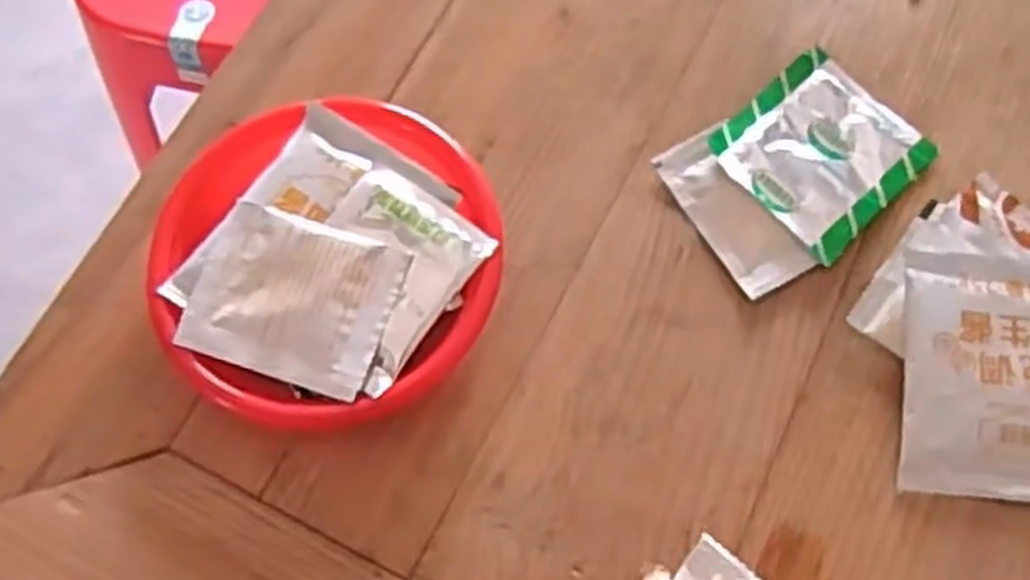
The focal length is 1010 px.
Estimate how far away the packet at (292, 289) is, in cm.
40.3
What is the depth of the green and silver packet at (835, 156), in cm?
43.6
